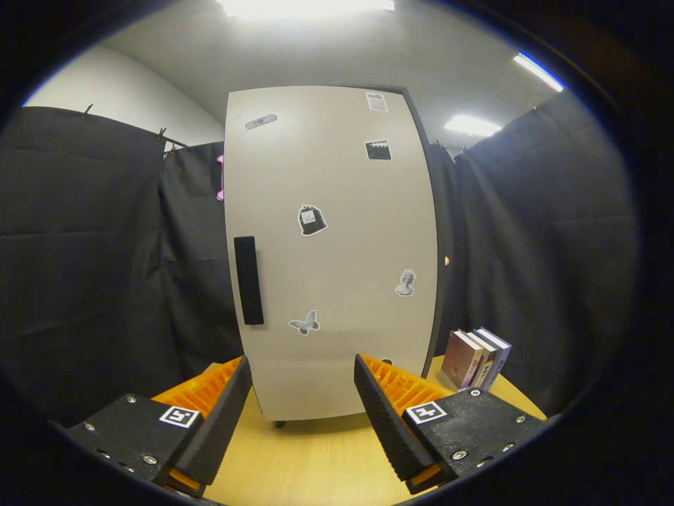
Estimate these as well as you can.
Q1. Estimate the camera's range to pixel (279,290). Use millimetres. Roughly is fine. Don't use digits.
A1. Three hundred twenty-two millimetres

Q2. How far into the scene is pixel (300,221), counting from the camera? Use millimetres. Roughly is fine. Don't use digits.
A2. Three hundred twenty-two millimetres

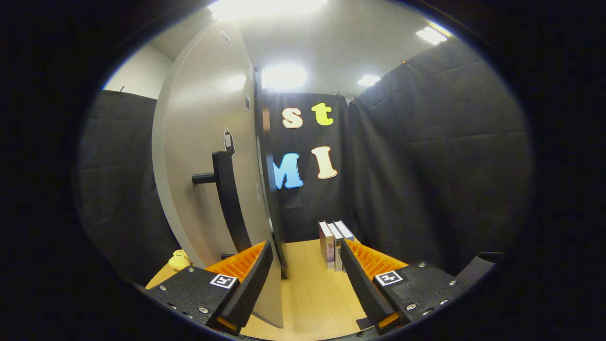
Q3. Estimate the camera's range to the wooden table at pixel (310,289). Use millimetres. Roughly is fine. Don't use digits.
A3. Four hundred fifty-three millimetres

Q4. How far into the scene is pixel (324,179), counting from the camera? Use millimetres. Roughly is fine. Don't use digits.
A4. One thousand two hundred twenty-one millimetres

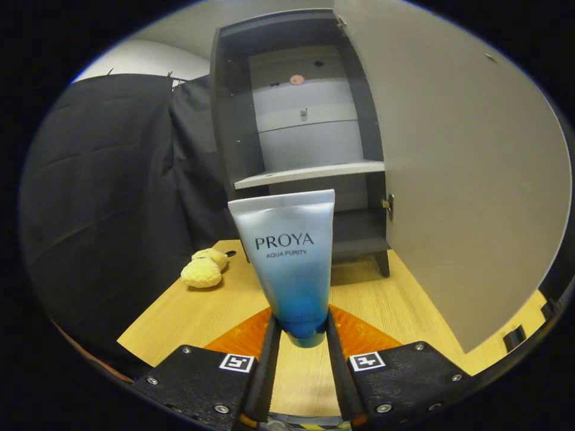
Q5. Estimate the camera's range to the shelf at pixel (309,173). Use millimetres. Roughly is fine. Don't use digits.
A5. Three hundred eighty millimetres

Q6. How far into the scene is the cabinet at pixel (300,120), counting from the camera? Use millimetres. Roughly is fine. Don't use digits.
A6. Five hundred ninety-nine millimetres

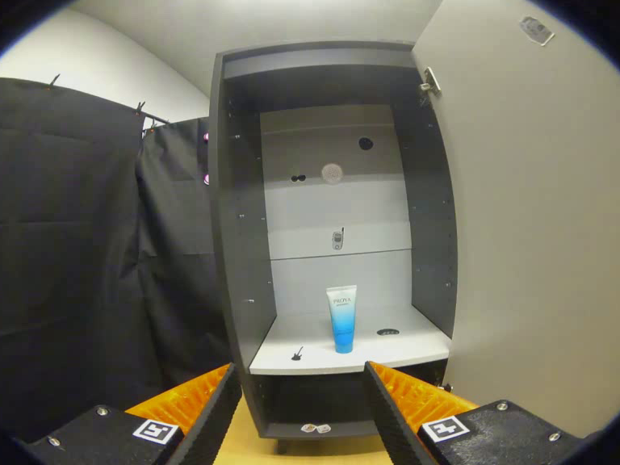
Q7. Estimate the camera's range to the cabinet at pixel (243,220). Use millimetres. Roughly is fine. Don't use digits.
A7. Four hundred forty-two millimetres

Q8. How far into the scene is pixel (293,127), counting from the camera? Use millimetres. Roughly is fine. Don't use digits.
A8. Six hundred fifty-four millimetres

